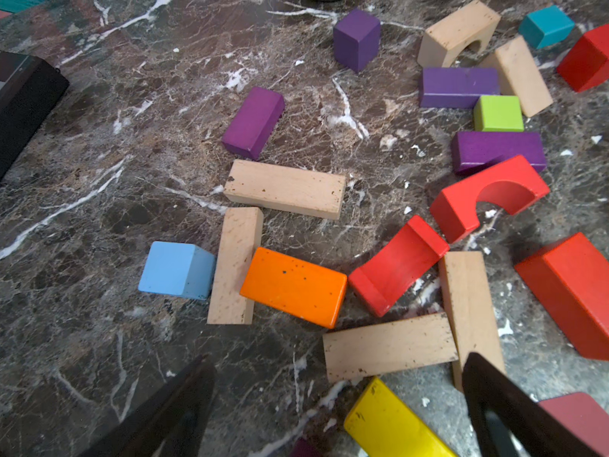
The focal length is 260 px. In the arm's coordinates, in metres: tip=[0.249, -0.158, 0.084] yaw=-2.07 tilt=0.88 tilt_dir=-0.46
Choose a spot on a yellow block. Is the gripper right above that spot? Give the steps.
Yellow block: pixel (389, 425)
Spot straight below the gripper: (342, 356)
Gap right in the picture ≈ 0.025 m
Gap up in the picture ≈ -0.031 m
Picture right, in the arm's axes = (cos(yaw), sin(yaw)) = (cos(-2.07), sin(-2.07)) = (-0.479, -0.878)
Picture up, in the arm's axes = (-sin(yaw), cos(yaw)) = (0.878, -0.479)
Move = gap right · picture right + gap up · picture up = 0.025 · (-0.479, -0.878) + (-0.031) · (0.878, -0.479) = (-0.039, -0.007) m
Goal = tip + move = (0.249, -0.158) + (-0.039, -0.007) = (0.210, -0.165) m
Length of the move = √((-0.039)² + (-0.007)²) = 0.040 m
Lined up (within 0.02 m)? 0.040 ≥ 0.02, so no
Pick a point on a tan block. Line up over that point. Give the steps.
Tan block: pixel (389, 345)
Spot straight below the gripper: (342, 356)
Gap right in the picture ≈ 0.028 m
Gap up in the picture ≈ 0.005 m
Picture right, in the arm's axes = (cos(yaw), sin(yaw)) = (cos(-2.07), sin(-2.07)) = (-0.479, -0.878)
Picture up, in the arm's axes = (-sin(yaw), cos(yaw)) = (0.878, -0.479)
Move = gap right · picture right + gap up · picture up = 0.028 · (-0.479, -0.878) + 0.005 · (0.878, -0.479) = (-0.009, -0.027) m
Goal = tip + move = (0.249, -0.158) + (-0.009, -0.027) = (0.240, -0.185) m
Length of the move = √((-0.009)² + (-0.027)²) = 0.028 m
Lined up to begin with (within 0.02 m)? 0.028 ≥ 0.02, so no
